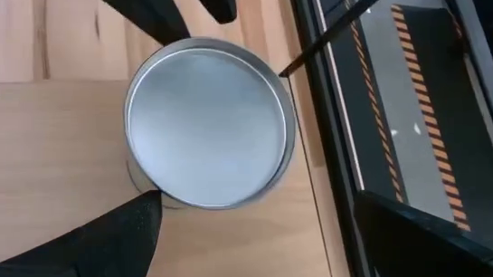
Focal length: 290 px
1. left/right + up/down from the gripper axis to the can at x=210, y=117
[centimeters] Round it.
left by 2 centimeters, up by 3 centimeters
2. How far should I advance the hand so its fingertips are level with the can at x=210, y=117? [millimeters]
roughly 18 millimeters
